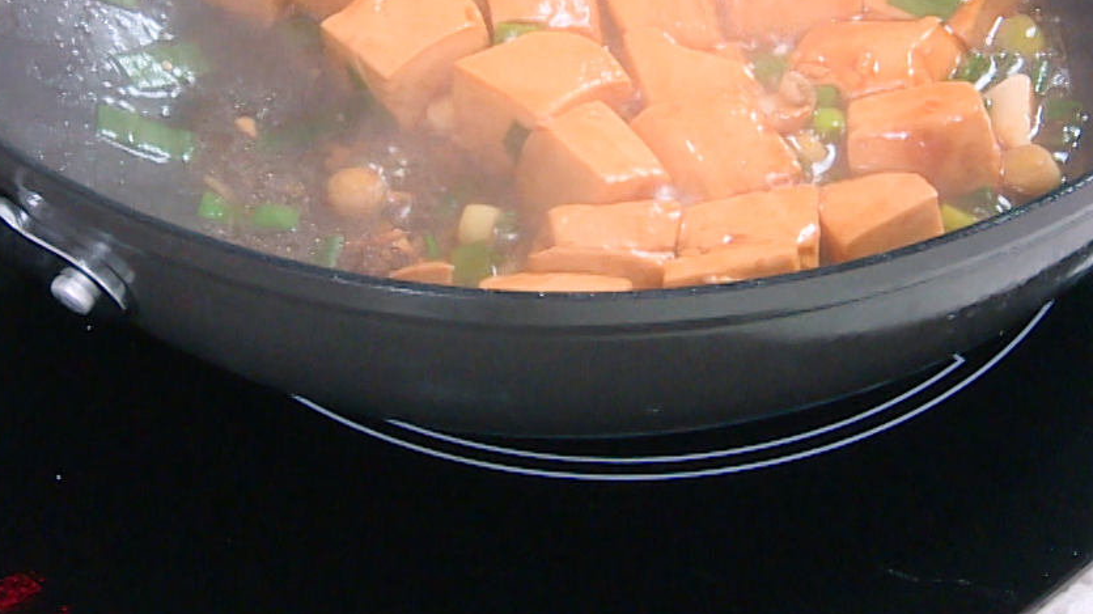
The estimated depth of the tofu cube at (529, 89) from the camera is 60 cm.
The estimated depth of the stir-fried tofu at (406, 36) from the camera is 62 cm.
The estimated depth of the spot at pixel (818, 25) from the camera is 65 cm.
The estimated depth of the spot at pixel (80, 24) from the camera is 64 cm.
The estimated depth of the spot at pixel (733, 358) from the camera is 48 cm.
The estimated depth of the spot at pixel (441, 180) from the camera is 61 cm.
